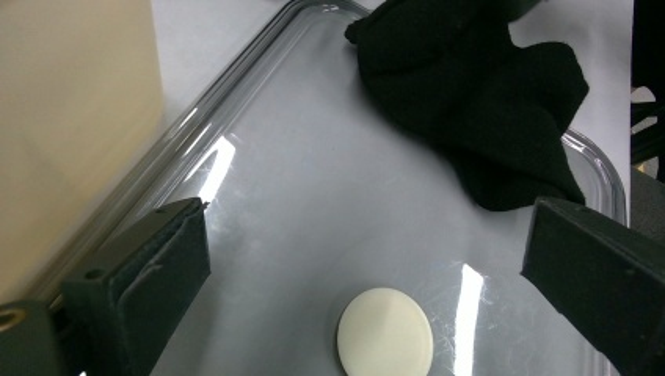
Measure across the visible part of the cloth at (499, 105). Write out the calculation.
Actual size: about 9.1 cm
Opposite edges: (377, 105), (579, 105)
Size in the image = 579 - 377 = 202 px
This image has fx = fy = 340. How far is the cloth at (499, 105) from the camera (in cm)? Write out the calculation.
Depth = focal length * actual size / size in the image = 340 * 9.1 / 202 = 15.3 cm
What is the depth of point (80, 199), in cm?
10.2
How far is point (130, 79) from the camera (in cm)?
9.7
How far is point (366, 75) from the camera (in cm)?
16.3
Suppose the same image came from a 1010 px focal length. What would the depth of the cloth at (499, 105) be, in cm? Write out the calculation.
Depth = focal length * actual size / size in the image = 1010 * 9.1 / 202 = 45.5 cm
